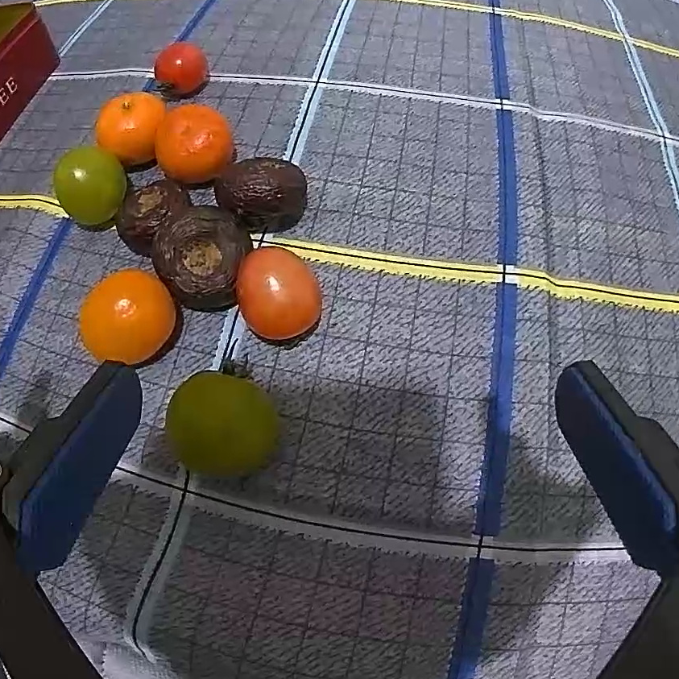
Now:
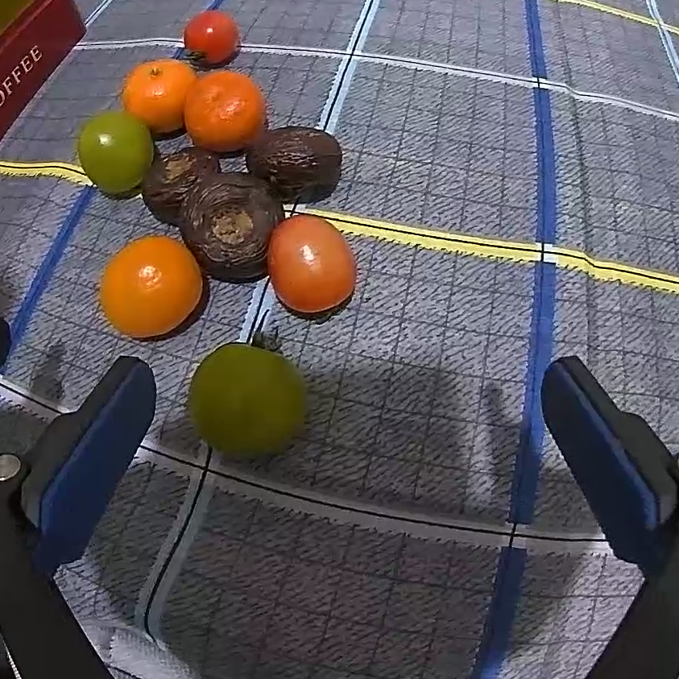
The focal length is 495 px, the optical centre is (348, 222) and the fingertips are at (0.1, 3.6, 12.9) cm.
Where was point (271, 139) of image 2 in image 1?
[238, 172]
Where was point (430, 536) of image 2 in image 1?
[400, 550]
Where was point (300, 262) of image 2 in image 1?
[267, 293]
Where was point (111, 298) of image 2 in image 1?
[90, 328]
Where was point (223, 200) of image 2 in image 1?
[192, 234]
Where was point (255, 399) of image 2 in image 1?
[232, 420]
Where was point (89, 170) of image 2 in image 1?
[64, 203]
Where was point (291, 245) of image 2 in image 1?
[258, 276]
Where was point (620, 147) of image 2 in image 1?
[583, 166]
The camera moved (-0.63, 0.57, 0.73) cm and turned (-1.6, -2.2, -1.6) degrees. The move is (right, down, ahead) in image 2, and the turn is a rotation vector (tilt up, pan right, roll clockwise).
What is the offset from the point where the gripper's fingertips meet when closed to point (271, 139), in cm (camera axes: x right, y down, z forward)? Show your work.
In image 1: (238, 172)
Lens distortion: small
With the camera's turn undone = (238, 172) rotated by (1.6, 2.2, 1.6) degrees = (259, 156)
Shift in y = 156 - 139 = 17 px
Pixels from centre = 156 - 222 = -66 px
Depth = (focal length * move down - pixels from centre * move ahead) / shift = (495 * 0.57 - (-66) * 0.73) / 17 = (282.15 - (-48.18)) / 17 = 330.33 / 17 = 19.4 cm
Right of the camera = (x - centre x) * depth / focal length = (271 - 348) * 19.4 / 495 = -3.0 cm
Down from the camera = (y - centre y) * depth / focal length = (139 - 222) * 19.4 / 495 = -3.3 cm
From the fingertips = (right, down, depth) - fingertips = (-3.0, -3.3, 19.4) - (0.1, 3.6, 12.9) = (-3.1, -6.9, 6.5) cm
Would closing now pinch that exact spot? no
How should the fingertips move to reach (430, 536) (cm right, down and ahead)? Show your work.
In image 1: (400, 550)
Lens distortion: too large to triangulate
Depth by eye ~ 13.3 cm
Right of the camera ~ 2.6 cm
Down from the camera ~ 10.0 cm
From the fingertips = (right, down, depth) - fingertips = (2.6, 10.0, 13.3) - (0.1, 3.6, 12.9) = (2.5, 6.4, 0.4) cm
Would closing now pinch that exact spot? no
